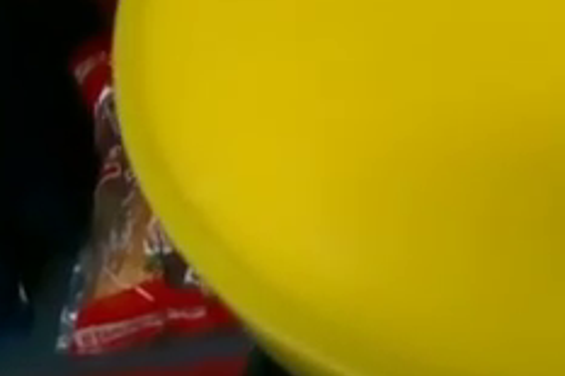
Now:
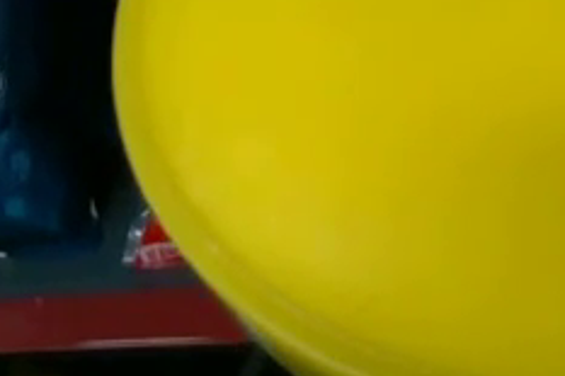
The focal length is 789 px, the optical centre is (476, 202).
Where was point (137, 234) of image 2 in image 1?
[70, 317]
